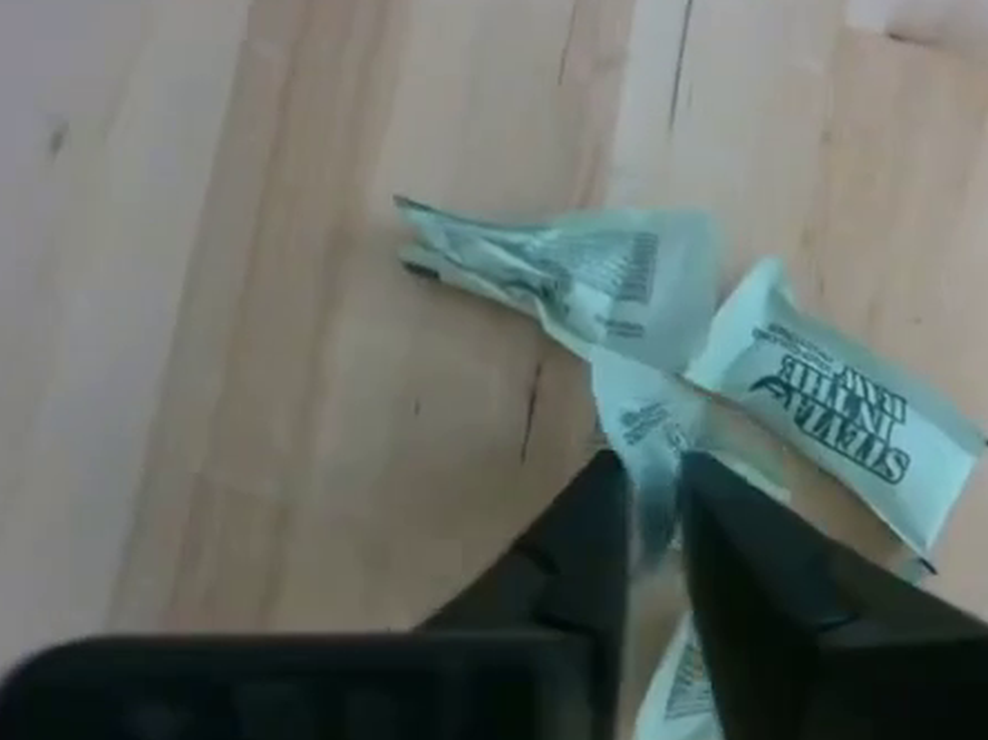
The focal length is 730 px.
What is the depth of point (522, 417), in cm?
13.0
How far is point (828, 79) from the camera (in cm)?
15.3
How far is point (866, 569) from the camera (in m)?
0.07
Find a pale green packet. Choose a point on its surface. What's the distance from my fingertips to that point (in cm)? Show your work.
Where the fingertips would meet: at (670, 490), depth ≈ 10.9 cm
Pale green packet: at (844, 404), depth ≈ 13.6 cm
Forward = object depth - fingertip depth = 13.6 - 10.9 = 2.7 cm
Right of the fingertips ≈ 3.5 cm
Down from the fingertips ≈ -1.1 cm
Distance = √(forward² + right² + down²) = √(2.7² + 3.5² + (-1.1)²) = 4.6 cm
